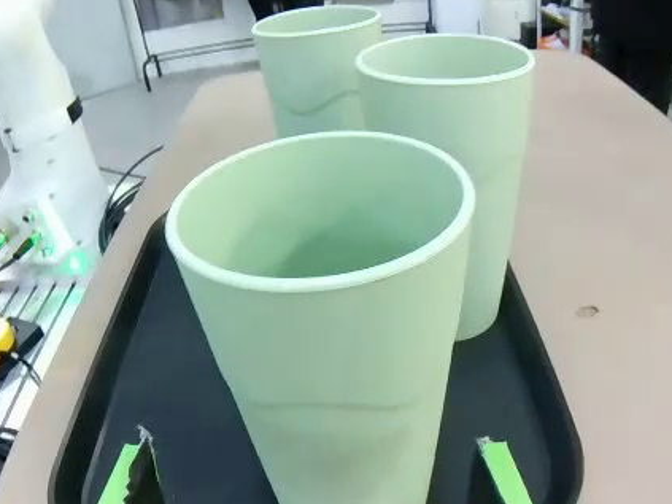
is the spot at <668, 255> closer than 9 in to the camera

No

Work out whether the black tray at <536, 420> or the spot at <102, 147> is the more distant one.

The spot at <102, 147>

In terms of depth, which comes first from the camera: the spot at <137, 415> or the spot at <550, 472>?

The spot at <550, 472>

Which is closest to the camera between the spot at <405, 228> and the spot at <355, 388>?

The spot at <355, 388>

What's the camera depth reading for the spot at <293, 404>? [inches] No need to be exact.

About 6 in

